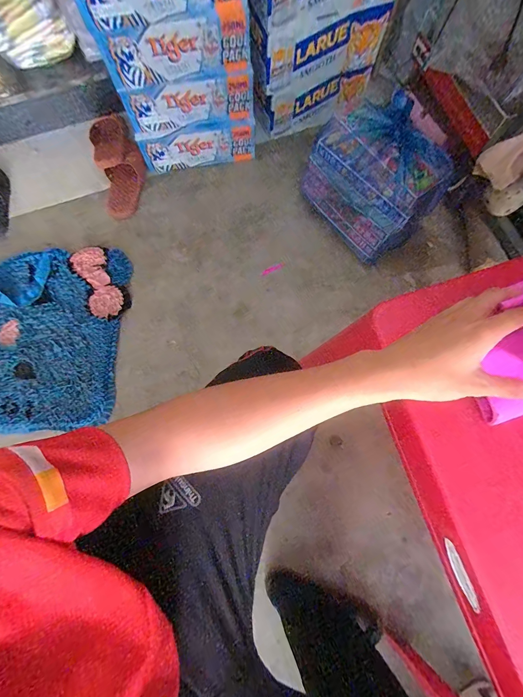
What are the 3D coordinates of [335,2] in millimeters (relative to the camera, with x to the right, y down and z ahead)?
(190, -881, 784)

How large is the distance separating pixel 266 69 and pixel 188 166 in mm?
352

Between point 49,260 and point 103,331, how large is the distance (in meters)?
0.26

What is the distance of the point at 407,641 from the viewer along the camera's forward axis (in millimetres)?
716

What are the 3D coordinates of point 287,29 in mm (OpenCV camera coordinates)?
(68, -830, 801)

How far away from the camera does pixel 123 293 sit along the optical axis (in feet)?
2.97

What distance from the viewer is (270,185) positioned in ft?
3.32

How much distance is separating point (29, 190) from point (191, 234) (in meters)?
0.65

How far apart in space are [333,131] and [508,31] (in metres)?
0.45

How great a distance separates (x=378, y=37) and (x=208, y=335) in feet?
3.30

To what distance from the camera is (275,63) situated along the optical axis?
0.85 m

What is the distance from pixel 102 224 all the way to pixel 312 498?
41.81 inches

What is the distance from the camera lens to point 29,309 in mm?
885

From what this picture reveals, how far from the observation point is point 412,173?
2.427 ft

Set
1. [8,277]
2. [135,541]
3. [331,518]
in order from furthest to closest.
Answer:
[8,277]
[331,518]
[135,541]

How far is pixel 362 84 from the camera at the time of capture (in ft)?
3.34

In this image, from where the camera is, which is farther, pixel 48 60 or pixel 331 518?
pixel 48 60

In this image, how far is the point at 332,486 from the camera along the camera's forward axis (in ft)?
2.59

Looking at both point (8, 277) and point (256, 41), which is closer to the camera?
point (256, 41)

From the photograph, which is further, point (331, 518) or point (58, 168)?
point (58, 168)

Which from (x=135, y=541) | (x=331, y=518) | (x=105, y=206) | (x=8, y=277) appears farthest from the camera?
(x=105, y=206)

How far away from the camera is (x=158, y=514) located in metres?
0.35

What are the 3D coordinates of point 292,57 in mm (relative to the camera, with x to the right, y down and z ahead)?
(85, -808, 855)
